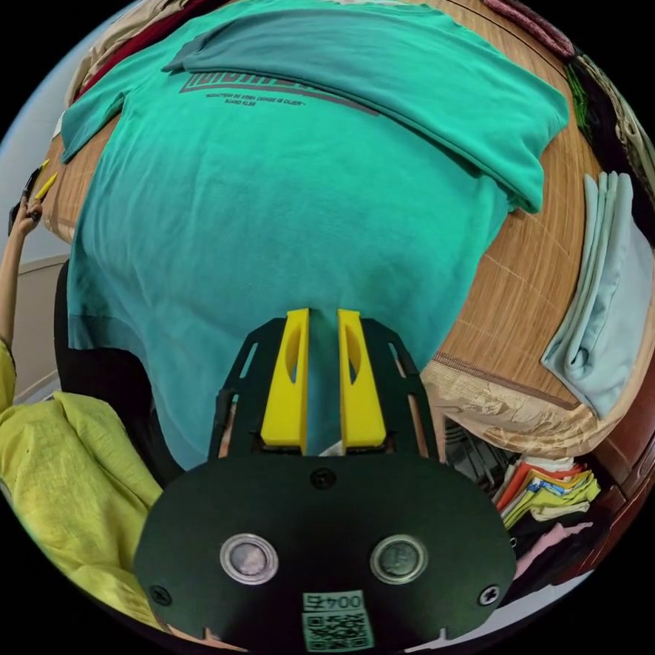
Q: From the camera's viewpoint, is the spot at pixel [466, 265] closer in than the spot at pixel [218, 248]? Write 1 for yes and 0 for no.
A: 1
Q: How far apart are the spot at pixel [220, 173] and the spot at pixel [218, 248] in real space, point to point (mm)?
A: 101mm
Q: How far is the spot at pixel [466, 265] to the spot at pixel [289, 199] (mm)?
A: 206mm
